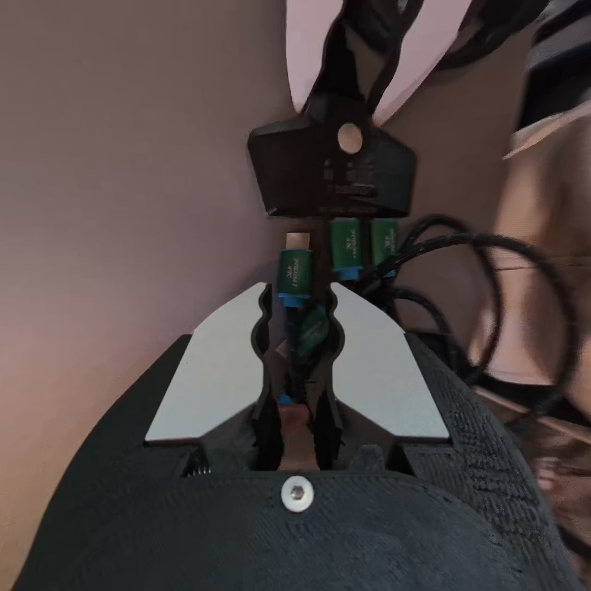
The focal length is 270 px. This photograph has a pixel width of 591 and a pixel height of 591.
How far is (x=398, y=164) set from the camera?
6.06 inches

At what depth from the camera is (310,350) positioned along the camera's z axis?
0.159 m

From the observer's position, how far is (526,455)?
1133 millimetres

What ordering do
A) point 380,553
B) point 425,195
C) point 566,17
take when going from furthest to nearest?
point 566,17 > point 425,195 > point 380,553

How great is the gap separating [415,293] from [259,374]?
0.152 m

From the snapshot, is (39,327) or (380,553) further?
(39,327)

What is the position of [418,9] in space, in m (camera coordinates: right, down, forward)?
(0.054, -0.124, 0.123)

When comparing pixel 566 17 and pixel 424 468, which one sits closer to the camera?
pixel 424 468

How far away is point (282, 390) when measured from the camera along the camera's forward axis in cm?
16.8

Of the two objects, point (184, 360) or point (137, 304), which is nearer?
point (184, 360)

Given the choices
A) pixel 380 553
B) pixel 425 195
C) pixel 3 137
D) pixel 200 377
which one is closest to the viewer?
pixel 380 553

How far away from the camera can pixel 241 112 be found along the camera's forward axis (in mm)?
145

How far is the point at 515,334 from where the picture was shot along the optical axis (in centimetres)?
24.9

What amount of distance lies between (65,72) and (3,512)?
18.9 cm

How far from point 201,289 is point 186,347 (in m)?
0.062

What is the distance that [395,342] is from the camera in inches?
3.47

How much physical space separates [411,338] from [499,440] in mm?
37

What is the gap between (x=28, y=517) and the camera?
121 millimetres

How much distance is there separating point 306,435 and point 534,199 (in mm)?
261

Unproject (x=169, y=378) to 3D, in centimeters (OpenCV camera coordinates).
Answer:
(-3.6, 2.4, 7.7)

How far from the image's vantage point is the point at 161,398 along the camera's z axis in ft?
0.233

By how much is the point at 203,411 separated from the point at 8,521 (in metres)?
0.136

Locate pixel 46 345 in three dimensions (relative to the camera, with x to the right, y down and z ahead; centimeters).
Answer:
(-10.9, 2.2, 12.0)
